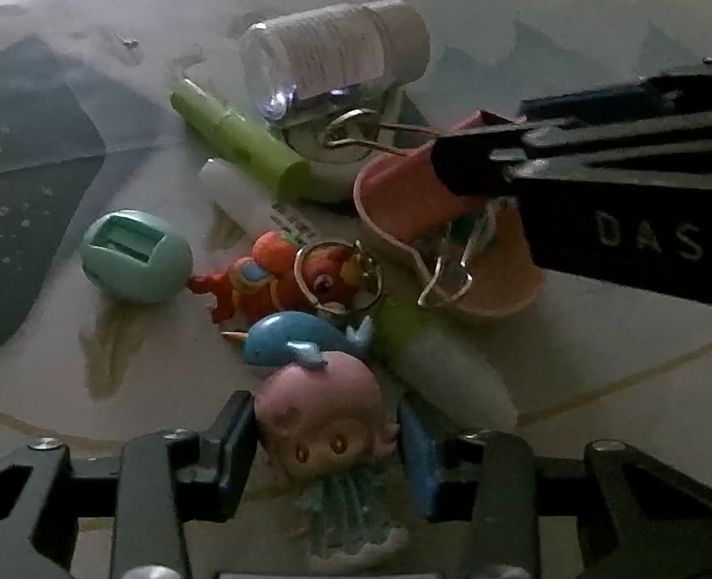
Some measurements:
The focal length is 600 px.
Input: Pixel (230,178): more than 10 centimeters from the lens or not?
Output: yes
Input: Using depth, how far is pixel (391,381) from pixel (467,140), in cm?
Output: The direct distance between pixel (391,381) and pixel (467,140) works out to 7.9 centimeters.
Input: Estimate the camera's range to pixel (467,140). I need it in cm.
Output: The depth of pixel (467,140) is 15.6 centimeters.
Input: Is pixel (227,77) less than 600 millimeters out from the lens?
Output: yes
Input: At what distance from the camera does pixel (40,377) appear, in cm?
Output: The range from the camera to pixel (40,377) is 17.2 centimeters.
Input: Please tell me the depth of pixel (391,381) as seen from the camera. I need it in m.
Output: The range from the camera to pixel (391,381) is 0.189 meters.
